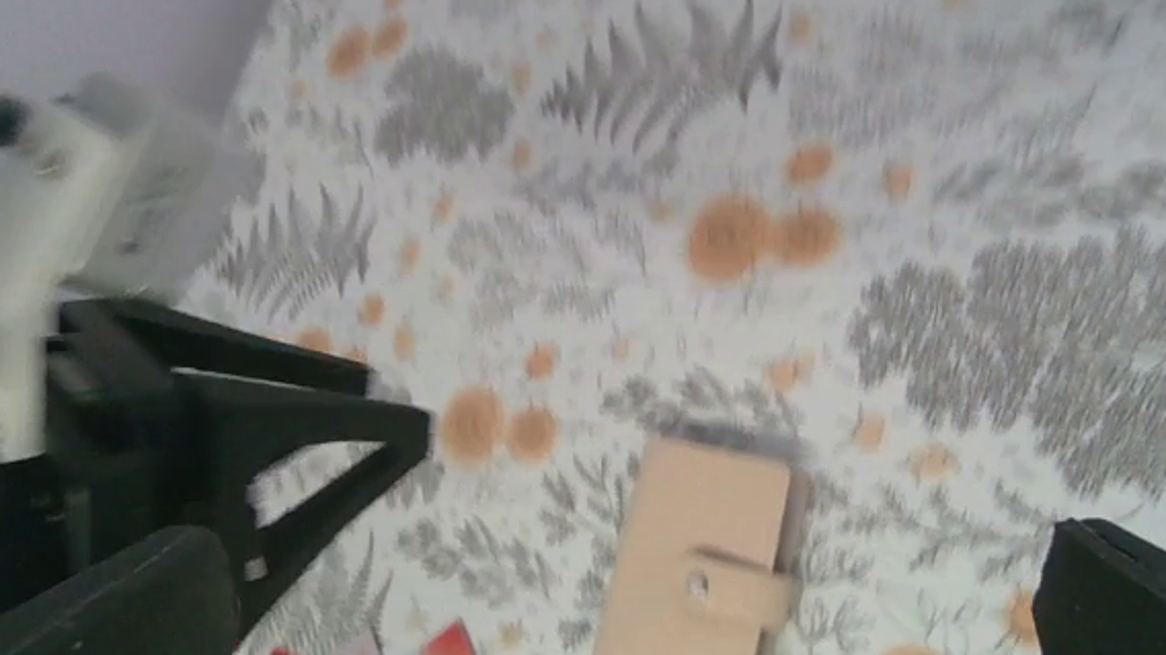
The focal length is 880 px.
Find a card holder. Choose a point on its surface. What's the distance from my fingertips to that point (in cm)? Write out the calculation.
Where the fingertips would meet: pixel (643, 574), depth: about 9.5 cm
Card holder: pixel (703, 590), depth: about 36.9 cm
Forward = object depth - fingertip depth = 36.9 - 9.5 = 27.4 cm
Right of the fingertips: about 3.0 cm
Down from the fingertips: about 10.4 cm
Total distance = sqrt(forward^2 + right^2 + down^2) = sqrt(27.4^2 + 3.0^2 + 10.4^2) = 29.5 cm
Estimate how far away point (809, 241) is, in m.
0.422
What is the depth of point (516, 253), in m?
0.509
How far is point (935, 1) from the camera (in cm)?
43.4
